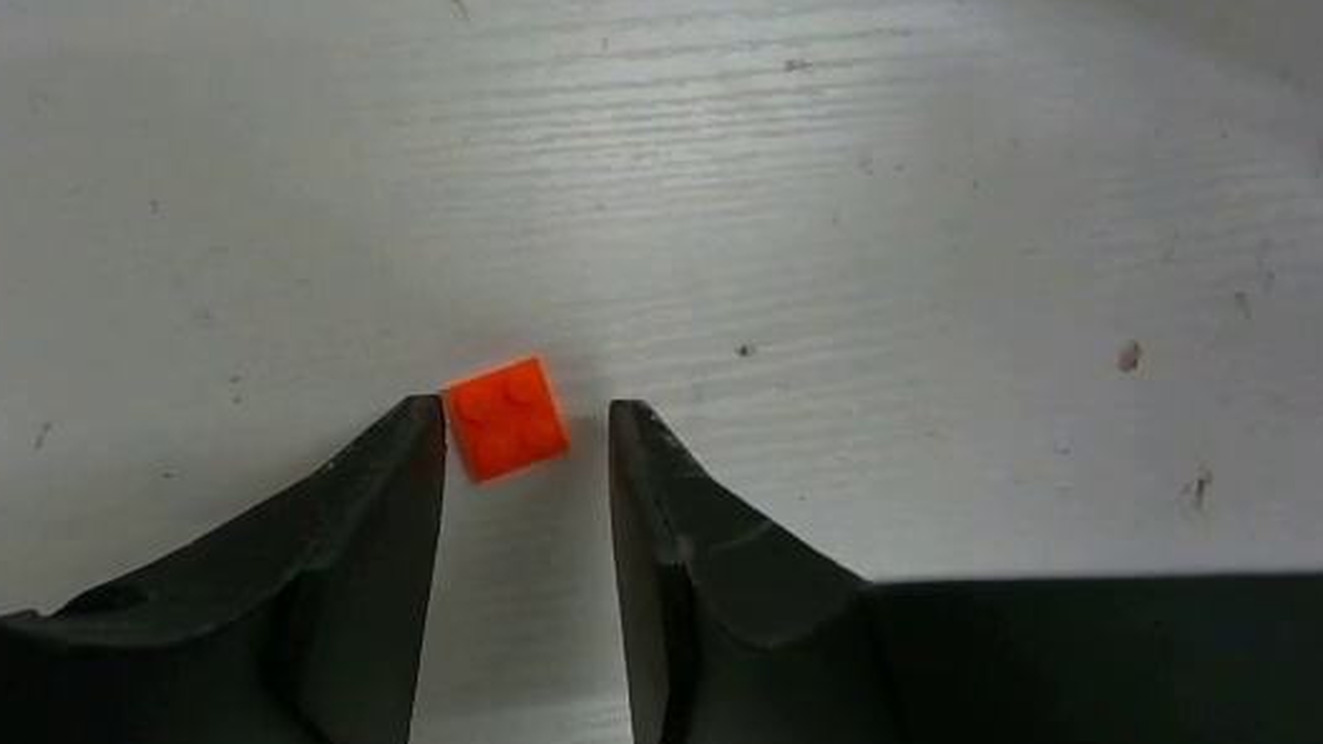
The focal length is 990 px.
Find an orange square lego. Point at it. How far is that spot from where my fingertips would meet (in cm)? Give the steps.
Where the fingertips would meet: pixel (538, 420), depth ≈ 14.9 cm
Orange square lego: pixel (501, 410), depth ≈ 15.5 cm
Ahead = object depth - fingertip depth = 15.5 - 14.9 = 0.6 cm
Right of the fingertips ≈ -0.6 cm
Down from the fingertips ≈ -0.1 cm
Distance = √(ahead² + right² + down²) = √(0.6² + (-0.6)² + (-0.1)²) = 0.9 cm
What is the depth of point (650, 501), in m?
0.101
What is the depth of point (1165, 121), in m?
0.175
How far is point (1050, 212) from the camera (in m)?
0.172
